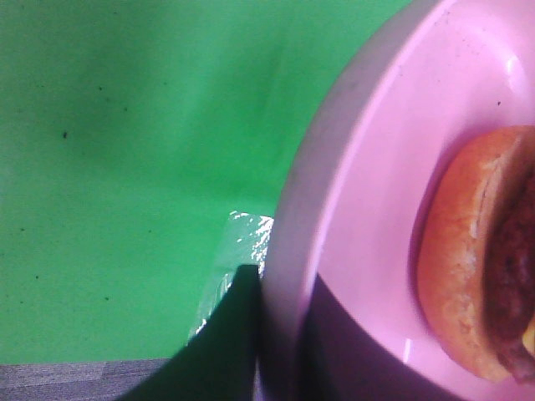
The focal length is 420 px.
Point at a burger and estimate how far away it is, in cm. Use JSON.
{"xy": [476, 250], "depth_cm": 14.7}
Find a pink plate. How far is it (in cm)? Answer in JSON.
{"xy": [351, 216], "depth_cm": 13.5}
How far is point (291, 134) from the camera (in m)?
0.316
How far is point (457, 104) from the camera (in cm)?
15.4
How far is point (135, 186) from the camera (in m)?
0.249
